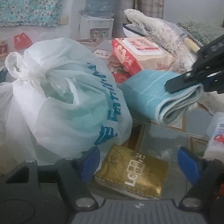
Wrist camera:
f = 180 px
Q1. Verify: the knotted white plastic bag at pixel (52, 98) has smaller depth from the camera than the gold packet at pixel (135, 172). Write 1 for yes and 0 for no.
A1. 1

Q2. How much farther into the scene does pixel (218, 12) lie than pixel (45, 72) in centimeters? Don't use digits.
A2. one hundred ninety-three centimetres

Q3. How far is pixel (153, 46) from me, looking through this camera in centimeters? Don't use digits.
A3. forty-four centimetres

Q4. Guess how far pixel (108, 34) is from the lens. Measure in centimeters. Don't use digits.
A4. one hundred sixty-four centimetres

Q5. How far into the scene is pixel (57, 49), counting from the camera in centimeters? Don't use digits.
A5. twenty-three centimetres

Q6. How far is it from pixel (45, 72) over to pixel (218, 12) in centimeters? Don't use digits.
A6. two hundred ninety-eight centimetres

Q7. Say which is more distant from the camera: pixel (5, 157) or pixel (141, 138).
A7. pixel (141, 138)

